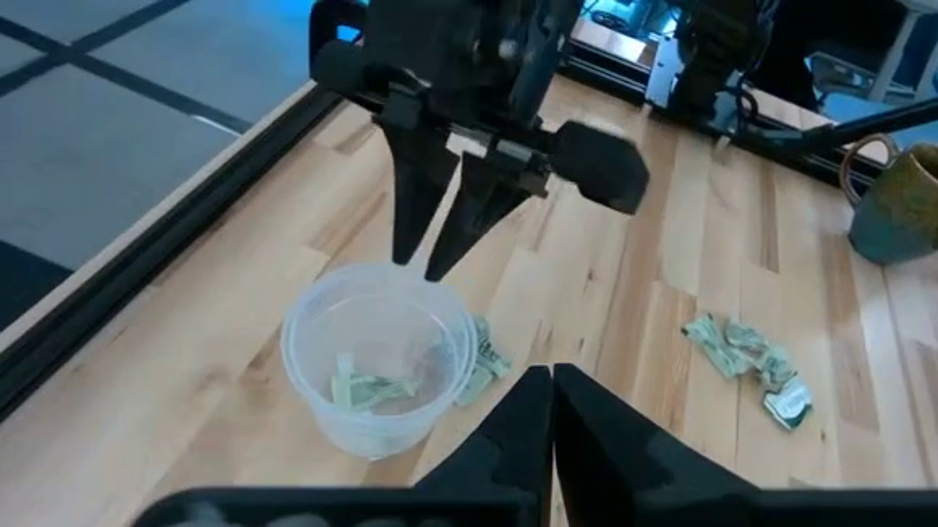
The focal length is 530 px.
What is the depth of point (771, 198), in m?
0.635
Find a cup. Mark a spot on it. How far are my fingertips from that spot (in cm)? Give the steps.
Where the fingertips would meet: at (558, 390), depth ≈ 11.0 cm
Cup: at (932, 195), depth ≈ 51.7 cm
Forward = object depth - fingertip depth = 51.7 - 11.0 = 40.7 cm
Right of the fingertips ≈ 41.1 cm
Down from the fingertips ≈ -12.2 cm
Distance = √(forward² + right² + down²) = √(40.7² + 41.1² + (-12.2)²) = 59.1 cm
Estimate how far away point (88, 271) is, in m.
0.354
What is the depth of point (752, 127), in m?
0.685
